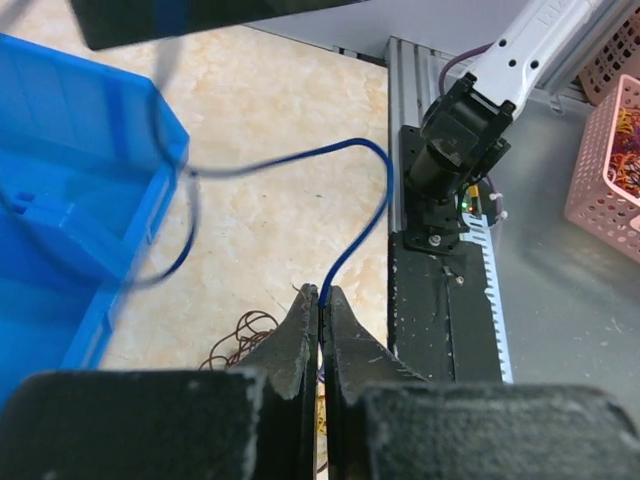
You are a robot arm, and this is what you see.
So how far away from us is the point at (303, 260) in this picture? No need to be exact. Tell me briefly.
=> Its depth is about 452 mm.
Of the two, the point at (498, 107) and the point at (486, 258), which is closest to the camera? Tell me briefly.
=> The point at (498, 107), I think.
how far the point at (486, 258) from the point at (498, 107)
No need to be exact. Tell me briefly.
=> About 182 mm, straight-line.
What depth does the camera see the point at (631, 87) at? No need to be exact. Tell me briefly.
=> Estimated at 663 mm.
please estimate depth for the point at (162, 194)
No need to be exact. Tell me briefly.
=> 402 mm from the camera.
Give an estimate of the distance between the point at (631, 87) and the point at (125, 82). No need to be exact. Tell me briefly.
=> Close to 723 mm.
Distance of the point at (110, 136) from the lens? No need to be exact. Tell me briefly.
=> 421 mm.
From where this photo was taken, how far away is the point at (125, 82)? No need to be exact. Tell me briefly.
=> Approximately 367 mm.
